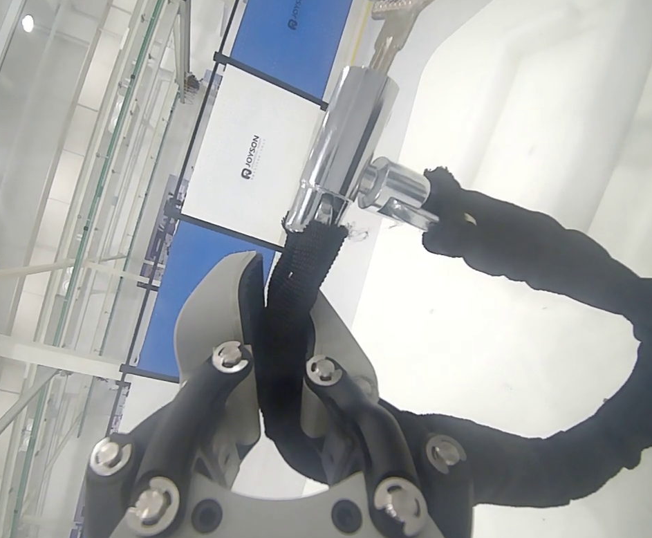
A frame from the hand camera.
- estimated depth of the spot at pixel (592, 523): 22.1cm
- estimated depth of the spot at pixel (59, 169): 465.7cm
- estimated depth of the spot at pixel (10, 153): 367.5cm
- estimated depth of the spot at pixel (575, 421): 25.7cm
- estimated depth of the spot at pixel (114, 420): 273.8cm
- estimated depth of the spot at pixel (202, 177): 279.8cm
